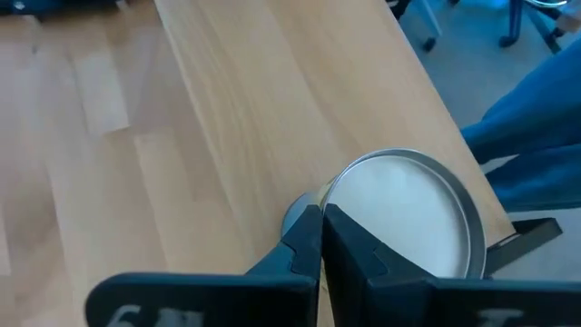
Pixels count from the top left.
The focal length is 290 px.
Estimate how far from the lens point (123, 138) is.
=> Approximately 35.2 centimetres.
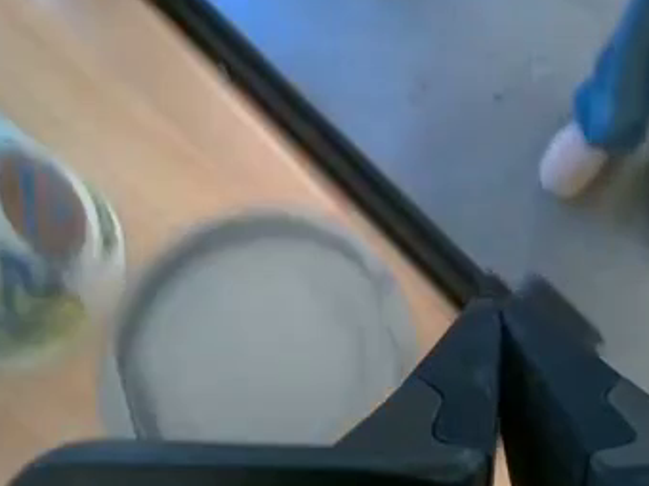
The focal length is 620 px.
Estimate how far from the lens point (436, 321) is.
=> Approximately 32.8 centimetres.
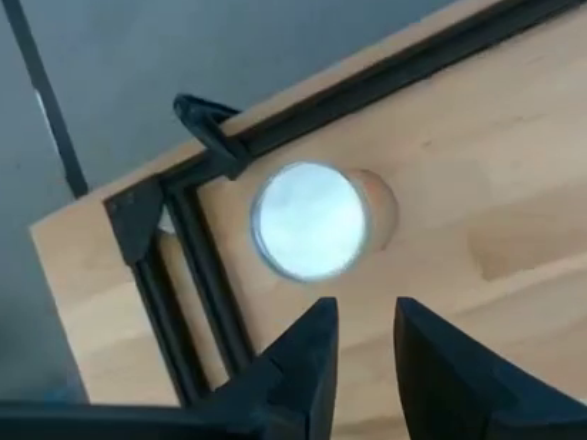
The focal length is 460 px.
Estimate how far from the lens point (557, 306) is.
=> Approximately 29.0 centimetres.
